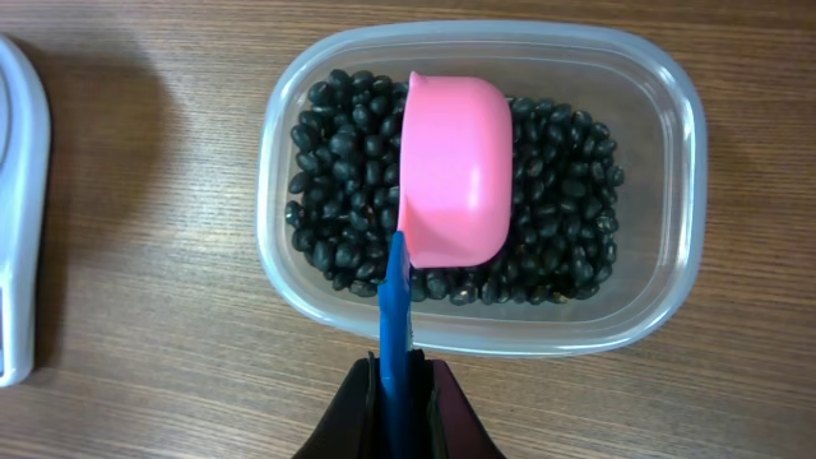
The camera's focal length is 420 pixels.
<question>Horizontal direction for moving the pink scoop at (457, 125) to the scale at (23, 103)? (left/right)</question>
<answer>left</answer>
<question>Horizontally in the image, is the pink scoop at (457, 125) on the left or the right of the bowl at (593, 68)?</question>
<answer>left</answer>
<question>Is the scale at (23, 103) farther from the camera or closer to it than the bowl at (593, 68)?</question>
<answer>farther</answer>
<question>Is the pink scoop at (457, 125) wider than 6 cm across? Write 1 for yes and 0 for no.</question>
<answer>0</answer>
